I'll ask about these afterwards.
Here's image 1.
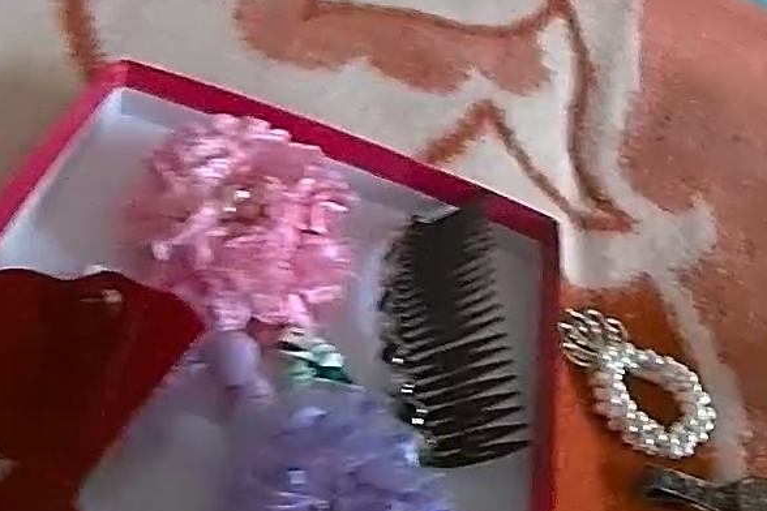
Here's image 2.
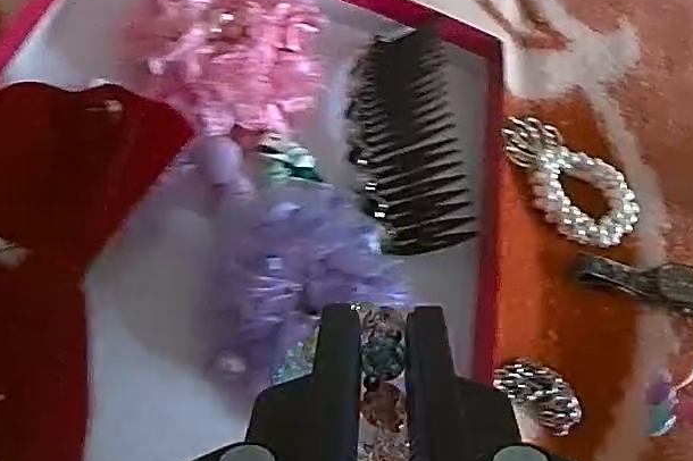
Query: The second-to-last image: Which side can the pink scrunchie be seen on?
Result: left
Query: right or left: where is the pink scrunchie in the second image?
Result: left
